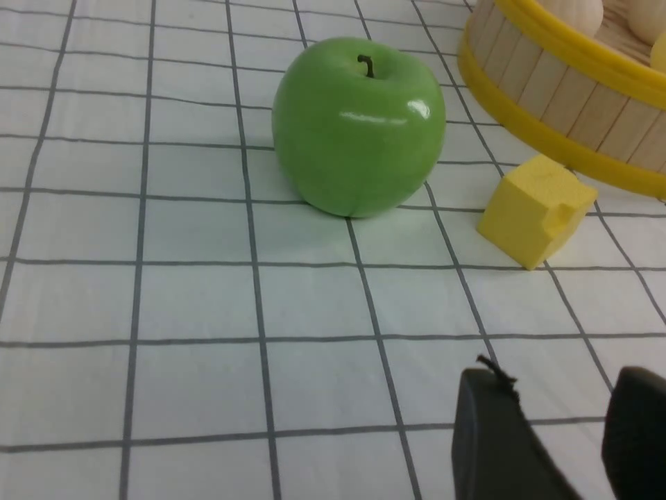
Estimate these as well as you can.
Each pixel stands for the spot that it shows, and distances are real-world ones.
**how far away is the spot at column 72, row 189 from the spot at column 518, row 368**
The distance is about 21 cm.

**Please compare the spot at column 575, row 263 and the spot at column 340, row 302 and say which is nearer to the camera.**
That would be the spot at column 340, row 302.

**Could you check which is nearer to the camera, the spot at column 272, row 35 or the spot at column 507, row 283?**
The spot at column 507, row 283, it seems.

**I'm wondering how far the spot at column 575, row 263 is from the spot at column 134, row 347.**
Approximately 22 cm.

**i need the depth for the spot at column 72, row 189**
Estimated at 28 cm.

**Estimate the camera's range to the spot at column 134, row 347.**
The camera is 23 cm from the spot at column 134, row 347.

